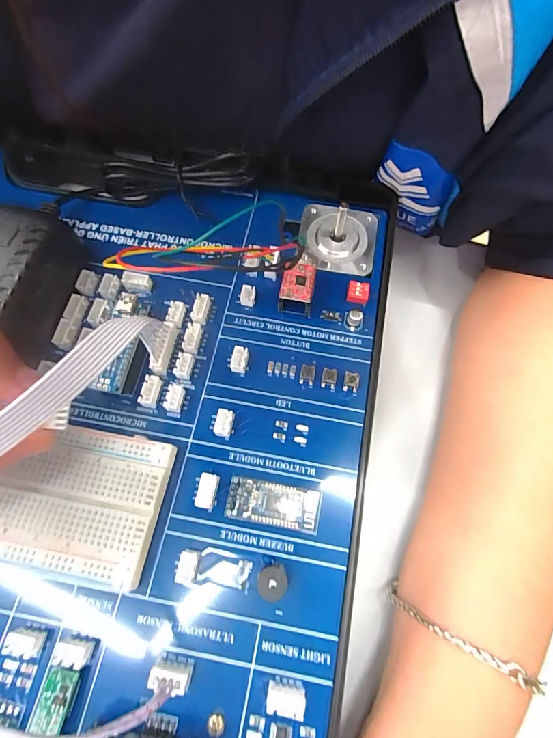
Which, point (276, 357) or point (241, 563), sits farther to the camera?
point (276, 357)

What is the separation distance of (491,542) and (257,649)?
0.314ft

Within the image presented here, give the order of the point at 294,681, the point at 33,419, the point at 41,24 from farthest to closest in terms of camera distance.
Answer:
the point at 41,24 > the point at 294,681 > the point at 33,419

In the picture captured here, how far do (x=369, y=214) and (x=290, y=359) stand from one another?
9.6cm

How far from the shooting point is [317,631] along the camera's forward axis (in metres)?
0.147

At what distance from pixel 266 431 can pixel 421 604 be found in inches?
3.55

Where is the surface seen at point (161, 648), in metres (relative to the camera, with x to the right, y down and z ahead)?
(-0.042, 0.103, 0.145)

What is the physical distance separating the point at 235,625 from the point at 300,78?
0.230m

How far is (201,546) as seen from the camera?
158mm

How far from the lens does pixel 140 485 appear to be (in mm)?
158

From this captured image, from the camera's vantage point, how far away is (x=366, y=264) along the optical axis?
0.664 feet

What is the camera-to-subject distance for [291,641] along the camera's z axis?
146mm

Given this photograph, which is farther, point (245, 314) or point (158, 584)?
point (245, 314)

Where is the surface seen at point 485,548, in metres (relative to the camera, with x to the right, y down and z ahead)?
(0.077, 0.066, 0.141)

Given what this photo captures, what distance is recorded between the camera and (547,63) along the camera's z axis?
138 mm

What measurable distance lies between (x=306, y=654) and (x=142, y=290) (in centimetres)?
17.5

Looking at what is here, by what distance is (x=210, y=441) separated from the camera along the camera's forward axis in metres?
0.173

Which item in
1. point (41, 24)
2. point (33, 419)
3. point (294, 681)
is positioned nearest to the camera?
point (33, 419)

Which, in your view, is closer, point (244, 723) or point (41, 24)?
point (244, 723)

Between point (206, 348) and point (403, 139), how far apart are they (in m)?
0.141

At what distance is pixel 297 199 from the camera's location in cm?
21.7

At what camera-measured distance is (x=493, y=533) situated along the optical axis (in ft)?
0.467

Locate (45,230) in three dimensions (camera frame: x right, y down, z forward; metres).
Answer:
(-0.104, -0.062, 0.175)
